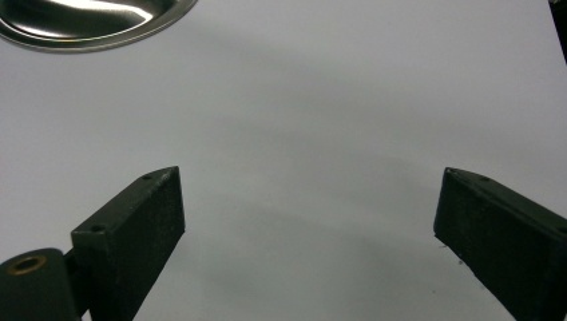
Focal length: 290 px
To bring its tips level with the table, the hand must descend 1.6 cm.
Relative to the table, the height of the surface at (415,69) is 0.0 cm.
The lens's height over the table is 11.7 cm.
